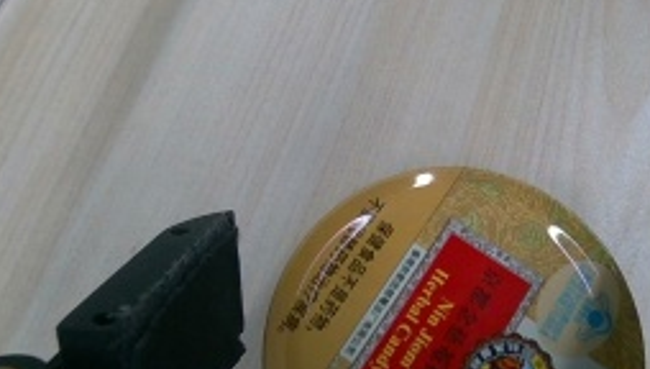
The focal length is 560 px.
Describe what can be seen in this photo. A round, shiny gold tin with a red label reading "Herbal Candy" and some Chinese text lies on a pale wood-grain surface, partly cut off by the edge of the photo. A black gripper part reaches in at the lower left.
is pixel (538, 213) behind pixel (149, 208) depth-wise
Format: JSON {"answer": false}
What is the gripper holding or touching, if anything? Nothing that can be seen
